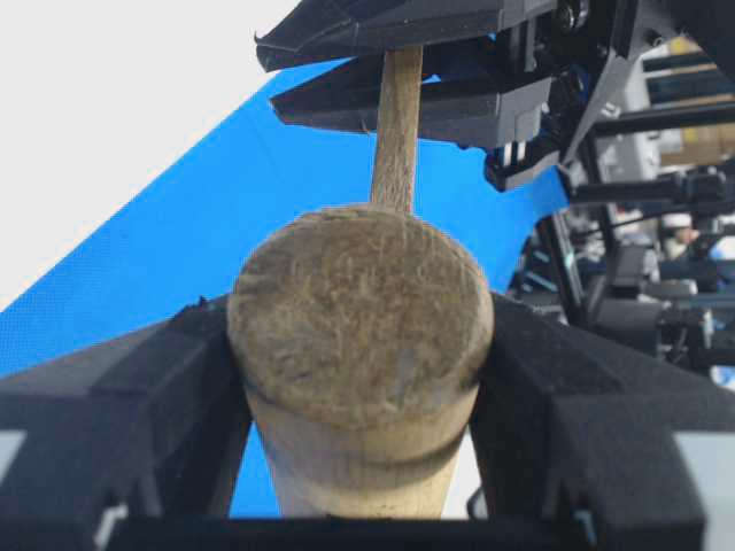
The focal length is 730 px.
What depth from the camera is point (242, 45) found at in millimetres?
386

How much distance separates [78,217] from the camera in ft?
1.00

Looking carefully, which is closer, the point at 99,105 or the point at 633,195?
the point at 99,105

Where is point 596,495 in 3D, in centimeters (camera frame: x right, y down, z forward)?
(2.6, 2.4, 7.9)

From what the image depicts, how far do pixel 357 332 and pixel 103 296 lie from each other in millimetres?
238

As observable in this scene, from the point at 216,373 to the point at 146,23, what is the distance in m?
0.26

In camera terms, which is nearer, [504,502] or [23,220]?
[504,502]

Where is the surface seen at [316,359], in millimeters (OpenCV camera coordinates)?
(-5, 12, 100)

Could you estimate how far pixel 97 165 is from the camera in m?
0.31

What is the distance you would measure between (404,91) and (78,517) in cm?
13.7

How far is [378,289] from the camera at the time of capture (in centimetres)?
10.6

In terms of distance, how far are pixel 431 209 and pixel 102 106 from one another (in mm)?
293

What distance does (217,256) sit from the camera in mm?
370

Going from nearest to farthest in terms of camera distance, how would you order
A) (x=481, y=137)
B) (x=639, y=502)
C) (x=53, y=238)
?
(x=639, y=502)
(x=481, y=137)
(x=53, y=238)

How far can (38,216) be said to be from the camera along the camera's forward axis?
28.8 cm

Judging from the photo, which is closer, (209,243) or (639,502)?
(639,502)

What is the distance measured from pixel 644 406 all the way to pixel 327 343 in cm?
4.2

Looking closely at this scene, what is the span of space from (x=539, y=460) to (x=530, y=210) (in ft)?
2.06

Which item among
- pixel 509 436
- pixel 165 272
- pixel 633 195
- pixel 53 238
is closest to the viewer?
pixel 509 436

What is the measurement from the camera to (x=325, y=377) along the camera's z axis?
3.87 inches

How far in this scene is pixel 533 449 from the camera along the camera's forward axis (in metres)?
0.10

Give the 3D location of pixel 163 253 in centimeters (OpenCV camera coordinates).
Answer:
(-8.9, -0.9, 34.1)

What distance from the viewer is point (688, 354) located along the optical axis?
750 millimetres
